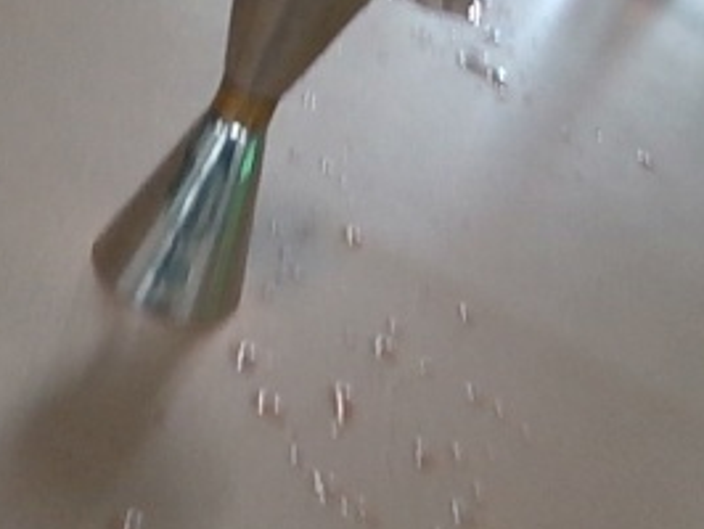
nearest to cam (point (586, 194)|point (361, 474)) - point (361, 474)
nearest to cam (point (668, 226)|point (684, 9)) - point (668, 226)
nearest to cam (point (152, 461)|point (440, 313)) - point (152, 461)
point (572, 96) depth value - 25 inches
